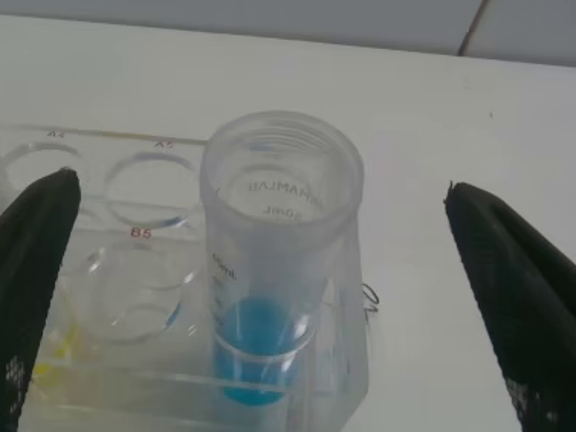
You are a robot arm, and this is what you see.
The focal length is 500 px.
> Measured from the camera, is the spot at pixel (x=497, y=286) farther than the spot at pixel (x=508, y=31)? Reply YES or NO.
NO.
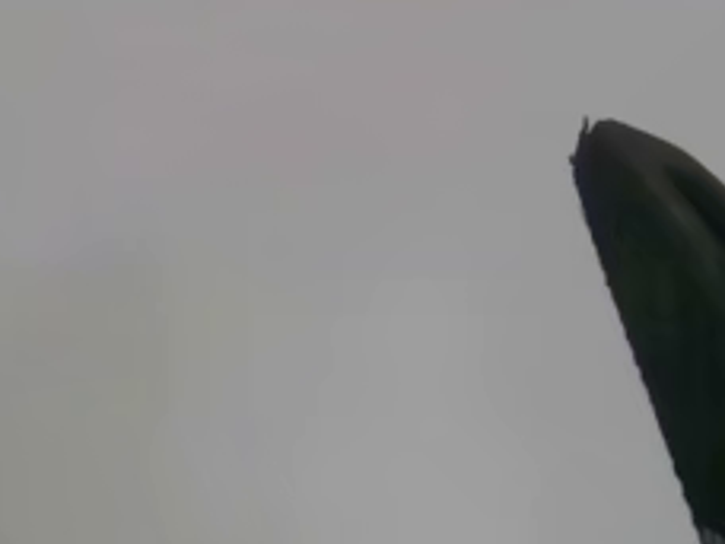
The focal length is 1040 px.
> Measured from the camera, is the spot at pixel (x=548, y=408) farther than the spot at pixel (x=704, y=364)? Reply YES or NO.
YES.
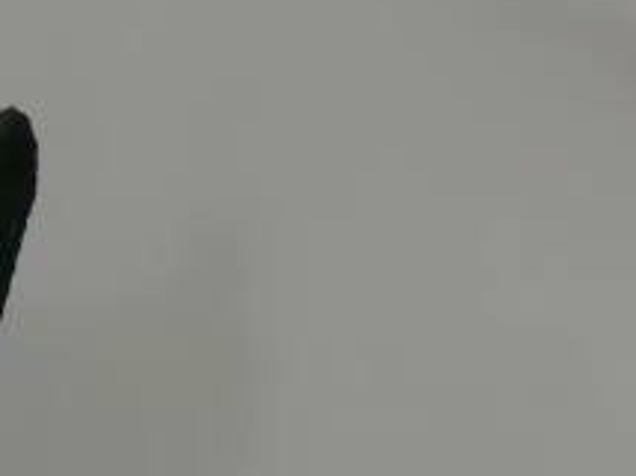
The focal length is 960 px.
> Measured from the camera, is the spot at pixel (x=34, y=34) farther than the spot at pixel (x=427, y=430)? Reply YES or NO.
YES.
